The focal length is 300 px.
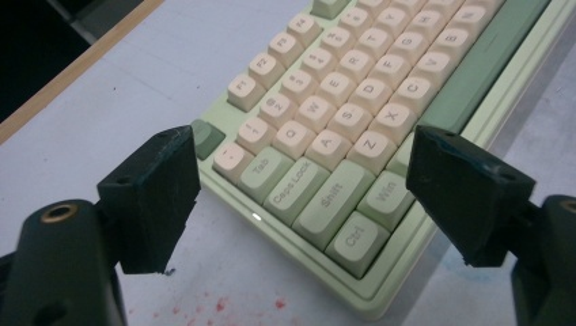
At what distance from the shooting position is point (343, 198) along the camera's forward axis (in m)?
0.127

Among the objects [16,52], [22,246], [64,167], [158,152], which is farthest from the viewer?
[16,52]

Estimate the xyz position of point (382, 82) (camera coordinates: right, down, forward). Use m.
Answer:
(0.049, -0.042, 0.152)

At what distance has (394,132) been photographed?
137mm

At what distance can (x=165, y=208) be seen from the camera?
81 mm

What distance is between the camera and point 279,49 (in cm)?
17.9

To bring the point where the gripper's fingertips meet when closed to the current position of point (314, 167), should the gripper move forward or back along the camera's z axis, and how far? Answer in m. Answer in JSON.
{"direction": "forward", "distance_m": 0.031}

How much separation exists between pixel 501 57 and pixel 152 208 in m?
0.166

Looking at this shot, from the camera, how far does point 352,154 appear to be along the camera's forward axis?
0.139 metres

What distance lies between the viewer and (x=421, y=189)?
0.316ft

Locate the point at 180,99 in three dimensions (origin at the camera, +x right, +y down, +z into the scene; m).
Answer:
(-0.092, -0.054, 0.249)

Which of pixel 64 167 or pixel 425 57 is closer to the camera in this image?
pixel 425 57

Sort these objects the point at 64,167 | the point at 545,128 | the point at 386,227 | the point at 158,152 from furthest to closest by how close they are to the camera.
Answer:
the point at 64,167 → the point at 545,128 → the point at 386,227 → the point at 158,152

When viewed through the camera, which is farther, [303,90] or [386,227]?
[303,90]

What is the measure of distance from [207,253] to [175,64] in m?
0.193

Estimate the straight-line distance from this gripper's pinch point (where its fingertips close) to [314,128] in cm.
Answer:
4.9

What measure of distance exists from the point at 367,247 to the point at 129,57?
31.8 centimetres

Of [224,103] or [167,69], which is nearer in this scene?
[224,103]

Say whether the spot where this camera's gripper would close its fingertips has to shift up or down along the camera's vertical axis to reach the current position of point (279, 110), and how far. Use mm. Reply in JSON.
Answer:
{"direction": "up", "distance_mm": 24}

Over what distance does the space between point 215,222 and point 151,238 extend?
0.105 metres

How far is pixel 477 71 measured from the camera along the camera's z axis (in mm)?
140

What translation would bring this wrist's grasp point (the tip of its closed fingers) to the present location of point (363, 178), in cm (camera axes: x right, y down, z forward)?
(2.8, 1.1, 2.2)

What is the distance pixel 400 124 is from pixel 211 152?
3.95 inches

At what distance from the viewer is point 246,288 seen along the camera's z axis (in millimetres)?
151

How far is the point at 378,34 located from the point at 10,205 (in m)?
0.315

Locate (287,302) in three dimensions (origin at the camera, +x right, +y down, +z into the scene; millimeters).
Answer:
(-1, 67, 142)

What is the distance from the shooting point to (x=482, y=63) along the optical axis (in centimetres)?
14.1
